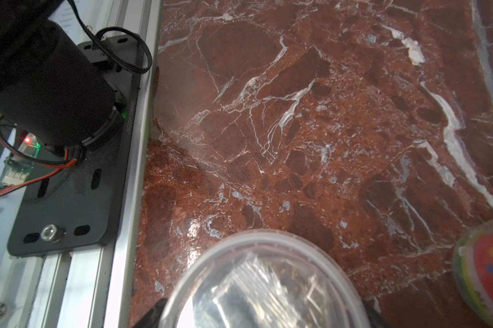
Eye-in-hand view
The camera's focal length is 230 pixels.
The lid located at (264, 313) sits 0.9in from the gripper's fingertips.
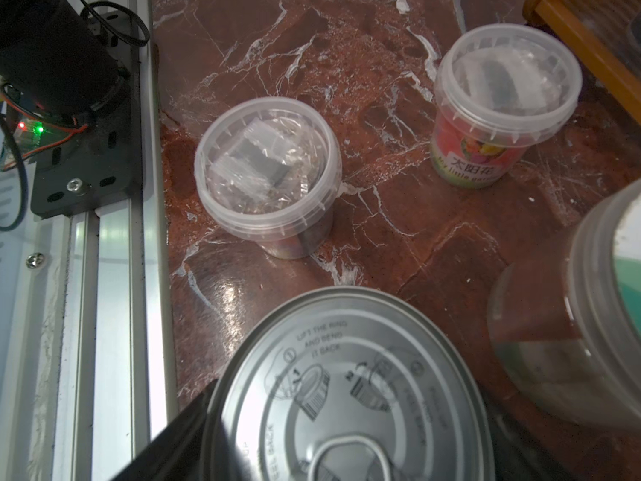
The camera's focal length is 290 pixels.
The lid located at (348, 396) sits 0.7in from the gripper's fingertips.
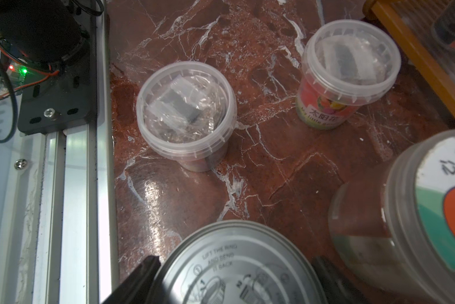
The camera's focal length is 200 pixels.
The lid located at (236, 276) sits 0.5in from the gripper's fingertips.
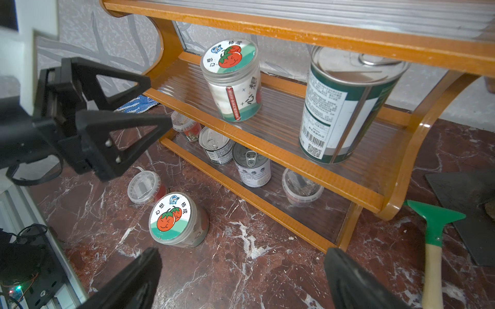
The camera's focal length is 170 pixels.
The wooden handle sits 13.5in from the gripper's fingertips.
